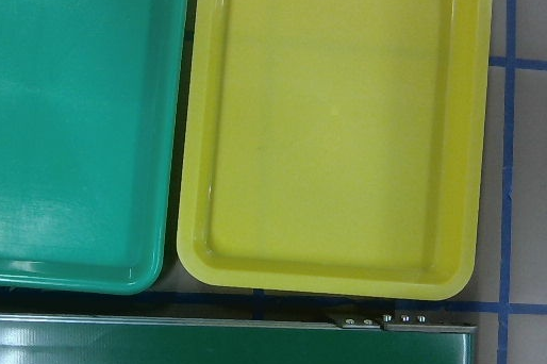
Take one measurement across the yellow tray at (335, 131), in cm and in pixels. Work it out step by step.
Real size: about 26.2 cm
Edges: (189, 111), (483, 132)
Size in pixels = sqrt((483 - 189)^2 + (132 - 111)^2) = 295 px
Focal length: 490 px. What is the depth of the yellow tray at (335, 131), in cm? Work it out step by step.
Distance = focal length * real size / size in pixels = 490 * 26.2 / 295 = 43.5 cm
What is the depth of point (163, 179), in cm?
42.0
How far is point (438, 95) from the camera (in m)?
0.47
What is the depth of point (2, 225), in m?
0.42
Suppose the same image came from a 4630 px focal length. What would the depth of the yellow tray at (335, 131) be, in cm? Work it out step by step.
Distance = focal length * real size / size in pixels = 4630 * 26.2 / 295 = 411.2 cm
